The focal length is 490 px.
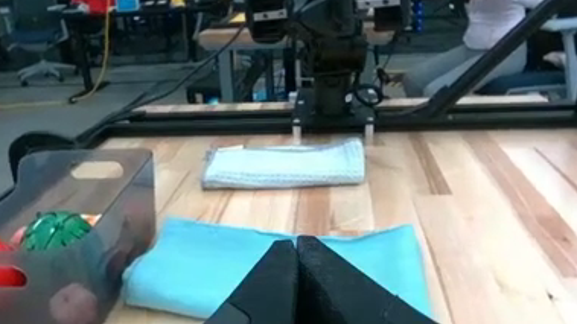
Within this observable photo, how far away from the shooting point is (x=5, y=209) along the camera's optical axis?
453 millimetres

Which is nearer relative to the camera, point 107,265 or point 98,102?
point 107,265

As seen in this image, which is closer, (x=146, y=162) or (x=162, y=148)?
(x=146, y=162)

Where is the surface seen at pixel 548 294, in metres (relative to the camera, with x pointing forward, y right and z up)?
(0.391, 0.198, -0.102)

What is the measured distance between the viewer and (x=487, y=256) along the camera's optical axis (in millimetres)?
442

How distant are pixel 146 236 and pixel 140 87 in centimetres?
415.2

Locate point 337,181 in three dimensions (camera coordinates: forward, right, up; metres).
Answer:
(0.585, 0.055, -0.023)

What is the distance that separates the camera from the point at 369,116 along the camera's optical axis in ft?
2.42

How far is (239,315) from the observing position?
68 millimetres

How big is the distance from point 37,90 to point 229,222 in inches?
184.13

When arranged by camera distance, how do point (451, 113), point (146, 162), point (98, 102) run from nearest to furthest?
point (146, 162) → point (451, 113) → point (98, 102)

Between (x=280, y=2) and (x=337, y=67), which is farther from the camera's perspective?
(x=337, y=67)

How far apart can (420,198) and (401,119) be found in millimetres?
235

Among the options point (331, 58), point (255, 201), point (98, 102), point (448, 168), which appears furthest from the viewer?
point (98, 102)

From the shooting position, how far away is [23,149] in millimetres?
669

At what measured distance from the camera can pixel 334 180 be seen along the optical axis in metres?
0.58

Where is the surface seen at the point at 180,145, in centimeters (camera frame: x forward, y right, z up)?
(74.8, -16.8, 2.6)

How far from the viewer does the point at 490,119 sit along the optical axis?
74.6cm

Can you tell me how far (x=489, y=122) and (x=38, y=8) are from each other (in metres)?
4.46

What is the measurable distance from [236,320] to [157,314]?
336 millimetres

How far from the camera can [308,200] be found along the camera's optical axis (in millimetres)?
556

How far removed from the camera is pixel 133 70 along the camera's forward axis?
175.43 inches

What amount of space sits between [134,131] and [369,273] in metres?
0.53
